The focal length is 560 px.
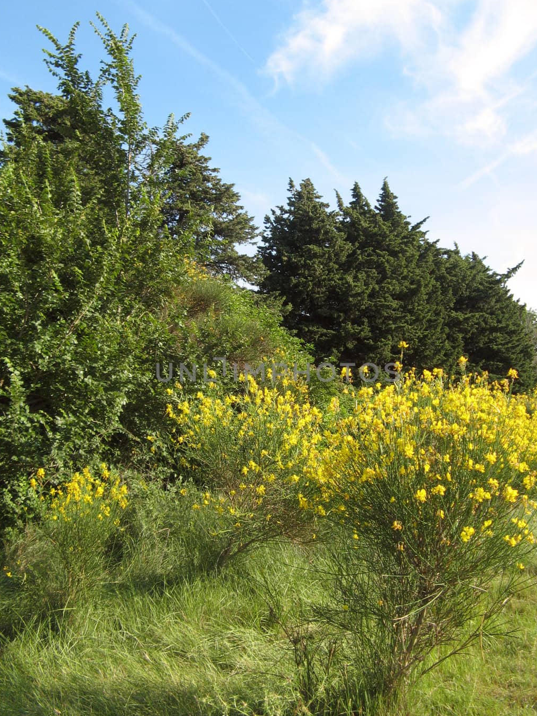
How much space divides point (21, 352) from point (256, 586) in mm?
2822

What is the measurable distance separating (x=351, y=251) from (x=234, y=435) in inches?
533

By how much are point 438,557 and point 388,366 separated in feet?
43.3

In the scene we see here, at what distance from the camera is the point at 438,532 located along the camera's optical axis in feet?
7.61

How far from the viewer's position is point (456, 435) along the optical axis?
7.96ft

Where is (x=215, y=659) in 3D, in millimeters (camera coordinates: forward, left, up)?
(2830, 266, -1526)

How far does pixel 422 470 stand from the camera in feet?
7.73

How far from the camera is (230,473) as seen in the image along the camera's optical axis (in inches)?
175

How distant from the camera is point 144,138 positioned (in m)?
7.50

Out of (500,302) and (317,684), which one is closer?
(317,684)

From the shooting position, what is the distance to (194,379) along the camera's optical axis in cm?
654

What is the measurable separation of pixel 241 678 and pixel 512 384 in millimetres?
17345

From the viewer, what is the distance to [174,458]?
6258 mm

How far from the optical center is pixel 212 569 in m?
3.98

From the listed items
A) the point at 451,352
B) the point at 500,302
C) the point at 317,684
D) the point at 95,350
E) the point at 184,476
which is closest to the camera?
the point at 317,684

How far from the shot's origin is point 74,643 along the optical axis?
308 cm

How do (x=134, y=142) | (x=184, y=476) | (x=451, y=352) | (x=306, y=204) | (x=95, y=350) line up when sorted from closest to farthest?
1. (x=95, y=350)
2. (x=184, y=476)
3. (x=134, y=142)
4. (x=306, y=204)
5. (x=451, y=352)

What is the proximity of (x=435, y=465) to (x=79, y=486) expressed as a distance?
8.94 ft

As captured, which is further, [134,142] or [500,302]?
[500,302]

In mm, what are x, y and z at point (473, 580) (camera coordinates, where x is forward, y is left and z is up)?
(2418, -890, -964)

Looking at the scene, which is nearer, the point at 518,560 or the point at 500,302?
the point at 518,560

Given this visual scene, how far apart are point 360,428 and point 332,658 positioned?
105cm

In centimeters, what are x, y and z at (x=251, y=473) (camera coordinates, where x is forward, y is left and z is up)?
(423, 13, -87)
